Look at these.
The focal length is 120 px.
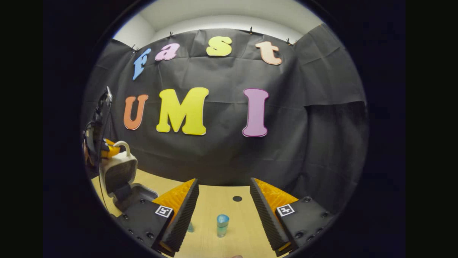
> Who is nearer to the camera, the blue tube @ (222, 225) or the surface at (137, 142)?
the blue tube @ (222, 225)
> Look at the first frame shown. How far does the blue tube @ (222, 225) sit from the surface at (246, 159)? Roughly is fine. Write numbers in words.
twenty-one inches
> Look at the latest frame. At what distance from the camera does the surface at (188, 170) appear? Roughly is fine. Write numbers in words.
thirty inches
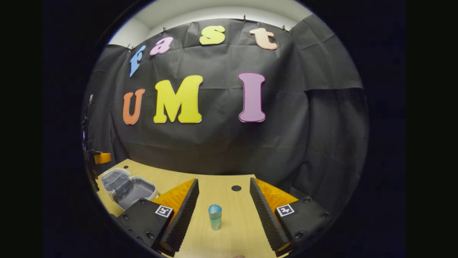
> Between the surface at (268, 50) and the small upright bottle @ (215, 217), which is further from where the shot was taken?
the surface at (268, 50)
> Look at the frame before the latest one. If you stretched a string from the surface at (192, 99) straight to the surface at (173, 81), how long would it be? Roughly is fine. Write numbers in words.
nine inches
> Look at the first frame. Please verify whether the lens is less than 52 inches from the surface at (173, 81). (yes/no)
yes
